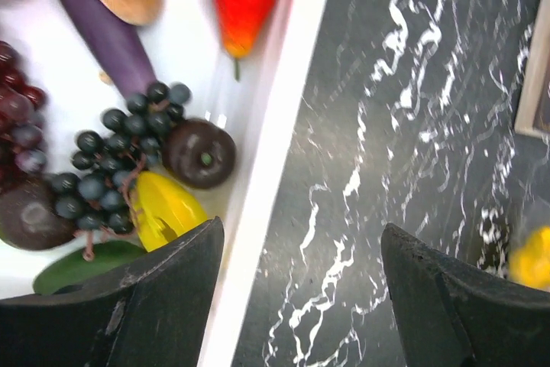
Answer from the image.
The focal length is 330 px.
### What's the horizontal offset of the red fruit at pixel (x=35, y=95) from the tool tip in this view? Reply in plain English.
The lateral shift required before the jaws line up with the red fruit at pixel (x=35, y=95) is 9 inches to the left.

### How far would the fingers have to move in a straight line to touch the purple eggplant at pixel (x=109, y=34)? Reply in plain English.
From the fingertips, the distance to the purple eggplant at pixel (x=109, y=34) comes to 9 inches.

### Give the along-axis distance from the fingertip plane to the red fruit at pixel (x=35, y=95). Reply in plain English.
In the gripper's forward direction, the gap from the tips to the red fruit at pixel (x=35, y=95) measures 6 inches.

